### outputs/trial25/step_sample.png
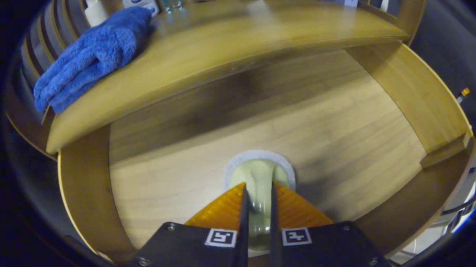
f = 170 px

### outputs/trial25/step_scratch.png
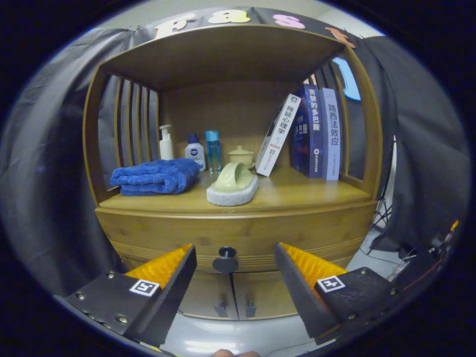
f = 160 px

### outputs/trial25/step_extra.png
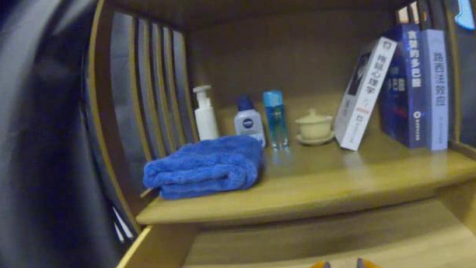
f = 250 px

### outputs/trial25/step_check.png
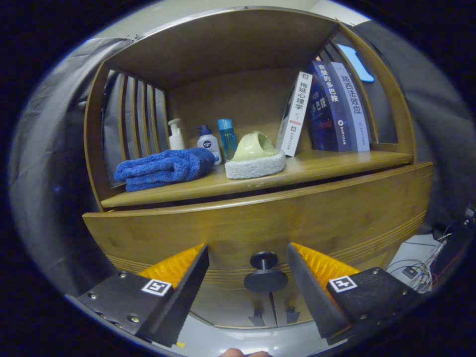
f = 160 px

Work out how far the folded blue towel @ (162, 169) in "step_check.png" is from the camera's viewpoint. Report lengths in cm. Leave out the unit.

24.6

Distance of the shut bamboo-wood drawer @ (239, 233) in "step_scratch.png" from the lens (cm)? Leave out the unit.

22.6

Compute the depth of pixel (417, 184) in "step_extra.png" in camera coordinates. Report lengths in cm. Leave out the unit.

25.5

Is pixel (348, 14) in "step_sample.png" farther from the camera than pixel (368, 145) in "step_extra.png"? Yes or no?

no

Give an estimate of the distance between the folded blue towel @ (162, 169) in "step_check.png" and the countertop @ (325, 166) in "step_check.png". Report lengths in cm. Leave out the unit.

23.9

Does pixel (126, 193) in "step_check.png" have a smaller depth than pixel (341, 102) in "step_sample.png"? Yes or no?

no

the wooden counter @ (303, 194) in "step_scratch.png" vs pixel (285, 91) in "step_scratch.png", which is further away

pixel (285, 91) in "step_scratch.png"

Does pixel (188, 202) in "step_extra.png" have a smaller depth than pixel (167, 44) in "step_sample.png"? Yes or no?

no

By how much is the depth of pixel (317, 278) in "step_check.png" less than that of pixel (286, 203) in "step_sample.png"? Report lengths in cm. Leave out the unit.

3.4

